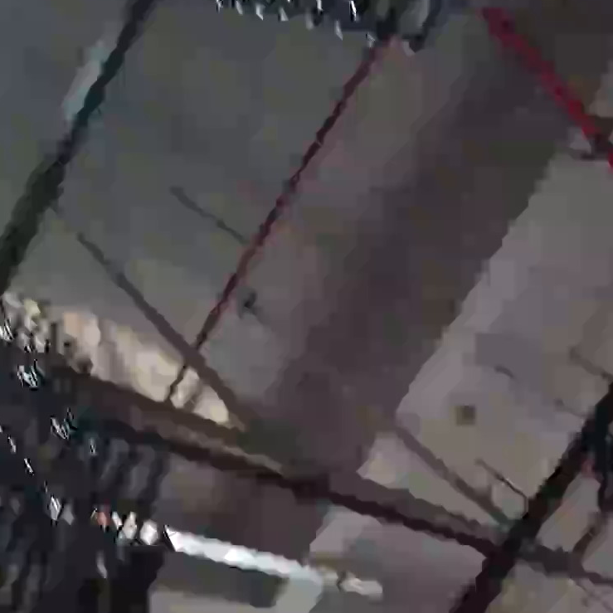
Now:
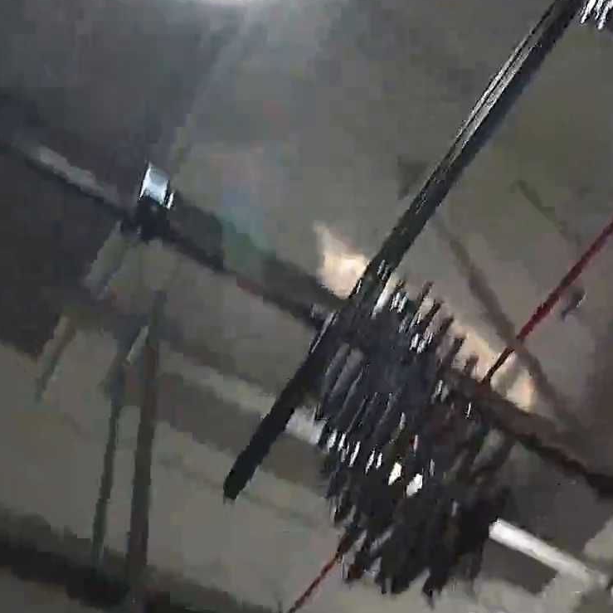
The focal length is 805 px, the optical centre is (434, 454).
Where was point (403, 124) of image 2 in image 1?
[21, 132]
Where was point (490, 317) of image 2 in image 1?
[161, 331]
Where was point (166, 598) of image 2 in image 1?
out of view
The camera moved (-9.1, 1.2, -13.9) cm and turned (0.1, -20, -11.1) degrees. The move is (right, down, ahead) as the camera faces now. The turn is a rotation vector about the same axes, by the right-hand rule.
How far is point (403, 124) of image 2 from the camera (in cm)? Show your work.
Same point in image 1: (21, 132)
Lens distortion: too large to triangulate
Estimated depth ≈ 323.4 cm
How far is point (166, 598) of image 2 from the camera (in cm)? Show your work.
Same point in image 1: out of view, so can't triangulate
Estimated depth ≈ 236.9 cm
